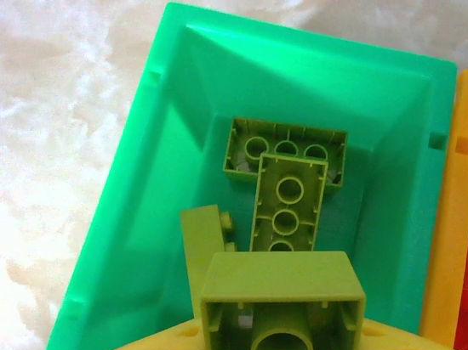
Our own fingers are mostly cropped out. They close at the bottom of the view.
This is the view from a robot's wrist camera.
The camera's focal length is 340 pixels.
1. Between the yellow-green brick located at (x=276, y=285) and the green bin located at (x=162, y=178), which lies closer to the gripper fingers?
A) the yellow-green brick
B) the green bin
A
